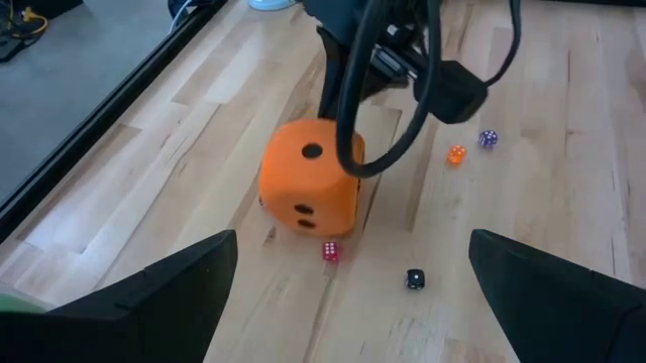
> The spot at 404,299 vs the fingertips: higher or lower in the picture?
Lower
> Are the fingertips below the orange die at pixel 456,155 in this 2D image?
Yes
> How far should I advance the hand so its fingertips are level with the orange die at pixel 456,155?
~9.2 inches
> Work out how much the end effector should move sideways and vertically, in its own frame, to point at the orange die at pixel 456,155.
Right: 4.9 inches, down: 1.3 inches
